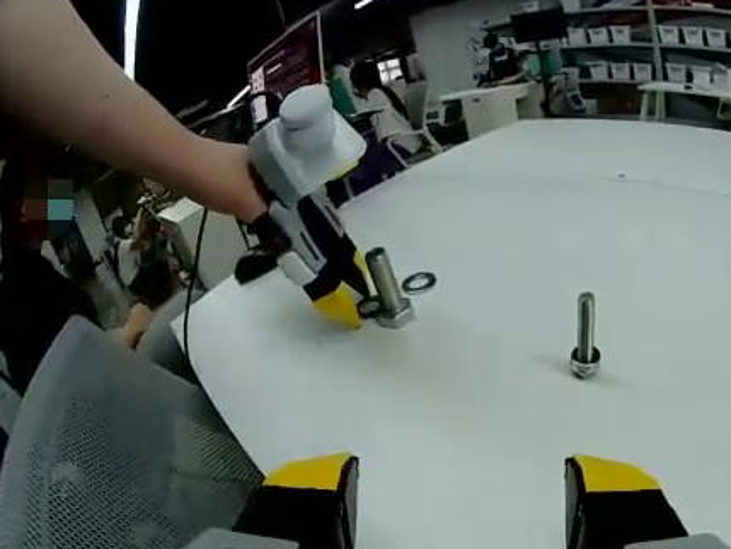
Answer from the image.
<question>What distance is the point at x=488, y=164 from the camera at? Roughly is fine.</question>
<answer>roughly 0.68 m</answer>
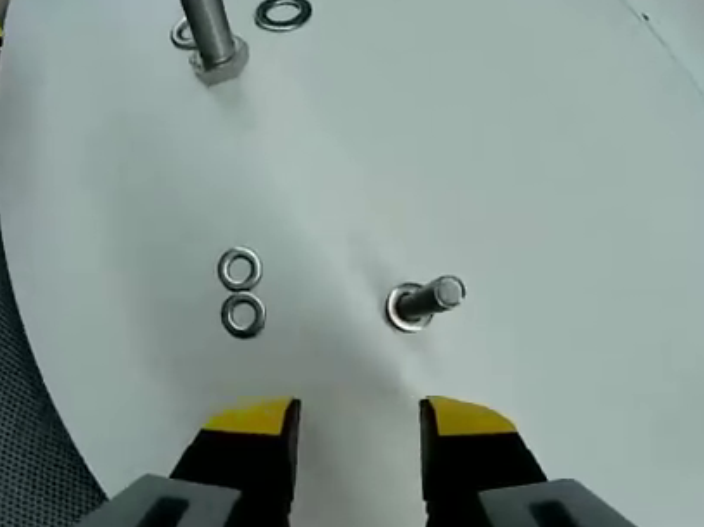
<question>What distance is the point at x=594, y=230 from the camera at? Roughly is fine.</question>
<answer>roughly 0.17 m</answer>
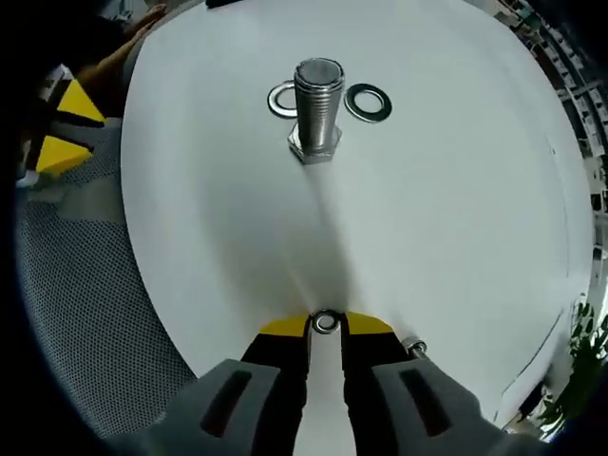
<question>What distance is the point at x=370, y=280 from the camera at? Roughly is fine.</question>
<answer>roughly 0.13 m</answer>
